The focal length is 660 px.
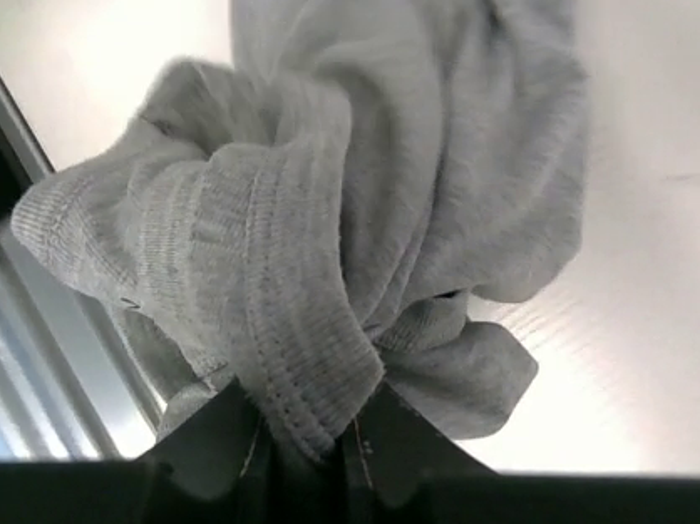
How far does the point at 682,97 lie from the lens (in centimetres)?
27.1

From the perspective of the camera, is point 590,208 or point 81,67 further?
point 81,67

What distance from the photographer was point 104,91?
306mm

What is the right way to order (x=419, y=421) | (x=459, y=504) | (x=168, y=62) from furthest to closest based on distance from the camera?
(x=168, y=62) > (x=419, y=421) > (x=459, y=504)

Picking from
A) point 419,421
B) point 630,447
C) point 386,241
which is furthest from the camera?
point 630,447

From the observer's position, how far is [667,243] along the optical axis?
27.0cm

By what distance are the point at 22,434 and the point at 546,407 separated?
24.2 cm

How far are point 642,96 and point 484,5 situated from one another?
7.5cm

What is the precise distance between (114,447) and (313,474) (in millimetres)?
241

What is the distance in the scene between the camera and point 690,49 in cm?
27.1

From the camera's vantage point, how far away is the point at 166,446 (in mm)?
83

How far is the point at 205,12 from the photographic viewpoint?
0.30 meters

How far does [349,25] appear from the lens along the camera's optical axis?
0.811 feet

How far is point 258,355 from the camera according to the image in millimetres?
94

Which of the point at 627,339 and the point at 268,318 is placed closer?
the point at 268,318

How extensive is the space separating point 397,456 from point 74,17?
304mm

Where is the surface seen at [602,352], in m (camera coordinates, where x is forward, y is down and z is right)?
(0.271, 0.037, 0.103)

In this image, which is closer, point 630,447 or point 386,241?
point 386,241

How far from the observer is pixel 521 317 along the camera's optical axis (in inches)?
10.84

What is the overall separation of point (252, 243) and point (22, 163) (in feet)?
0.84

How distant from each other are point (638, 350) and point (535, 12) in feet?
0.47

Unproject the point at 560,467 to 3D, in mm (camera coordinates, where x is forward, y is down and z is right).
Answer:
(272, 85, 86)

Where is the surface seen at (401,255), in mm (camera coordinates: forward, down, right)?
(167, -2, 13)
